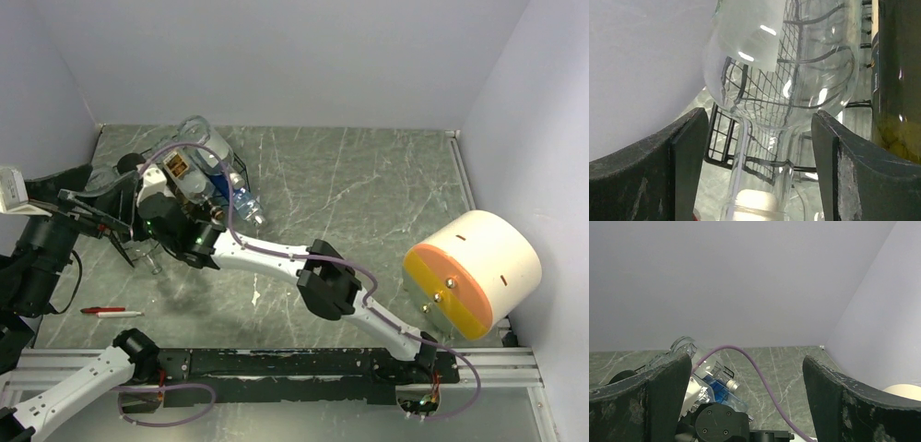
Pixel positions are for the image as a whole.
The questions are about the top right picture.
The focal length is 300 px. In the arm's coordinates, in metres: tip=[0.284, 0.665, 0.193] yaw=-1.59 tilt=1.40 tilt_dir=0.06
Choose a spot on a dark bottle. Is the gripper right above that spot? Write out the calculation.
Dark bottle: pixel (912, 55)
Going straight down, the gripper lands at: (771, 126)
Gap right in the picture ≈ 0.076 m
Gap up in the picture ≈ 0.016 m
Picture right, in the arm's axes = (cos(yaw), sin(yaw)) = (cos(-1.59), sin(-1.59)) = (-0.019, -1.000)
Picture up, in the arm's axes = (-sin(yaw), cos(yaw)) = (1.000, -0.019)
Move = gap right * picture right + gap up * picture up = 0.076 * (-0.019, -1.000) + 0.016 * (1.000, -0.019) = (0.015, -0.076) m
Goal = tip + move = (0.284, 0.665) + (0.015, -0.076) = (0.299, 0.589) m
Distance to move = sqrt(0.015^2 + (-0.076)^2) = 0.077 m
Lined up (within 0.02 m)? 0.077 >= 0.02, so no
